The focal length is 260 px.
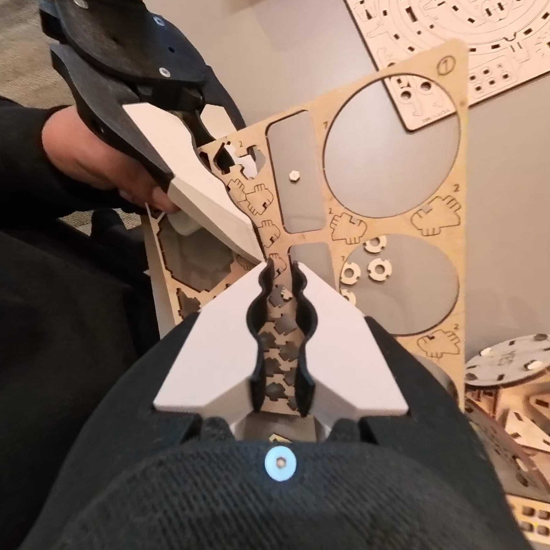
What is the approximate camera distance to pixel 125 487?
1.80 inches

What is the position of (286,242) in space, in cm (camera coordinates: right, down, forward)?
(0.7, -1.8, 14.5)

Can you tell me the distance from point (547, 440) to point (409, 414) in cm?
16.4

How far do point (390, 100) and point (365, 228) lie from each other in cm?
15.7

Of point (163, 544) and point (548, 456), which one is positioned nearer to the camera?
point (163, 544)

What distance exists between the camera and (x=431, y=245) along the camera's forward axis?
192mm

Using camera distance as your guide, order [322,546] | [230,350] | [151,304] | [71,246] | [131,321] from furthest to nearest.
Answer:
1. [71,246]
2. [151,304]
3. [131,321]
4. [230,350]
5. [322,546]

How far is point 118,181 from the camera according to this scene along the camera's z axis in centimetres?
16.7

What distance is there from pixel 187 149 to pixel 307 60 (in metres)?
0.165

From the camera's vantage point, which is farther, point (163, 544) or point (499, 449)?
point (499, 449)

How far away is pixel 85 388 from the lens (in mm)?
175

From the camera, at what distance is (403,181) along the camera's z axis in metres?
0.201

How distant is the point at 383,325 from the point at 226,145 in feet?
0.528

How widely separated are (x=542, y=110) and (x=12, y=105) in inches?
16.56

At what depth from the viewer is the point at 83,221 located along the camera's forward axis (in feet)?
3.212

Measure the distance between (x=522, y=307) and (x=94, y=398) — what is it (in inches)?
12.00

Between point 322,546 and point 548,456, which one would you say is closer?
point 322,546

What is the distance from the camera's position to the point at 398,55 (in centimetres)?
21.2

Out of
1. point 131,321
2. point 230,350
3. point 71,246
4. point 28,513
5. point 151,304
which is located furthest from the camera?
point 71,246

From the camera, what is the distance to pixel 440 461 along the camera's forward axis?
0.168 ft

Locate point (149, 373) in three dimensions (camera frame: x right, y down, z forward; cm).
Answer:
(-3.5, 2.8, 7.2)

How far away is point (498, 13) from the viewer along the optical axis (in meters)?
0.201

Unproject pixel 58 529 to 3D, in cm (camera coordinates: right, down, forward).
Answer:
(-3.8, 4.4, 4.4)
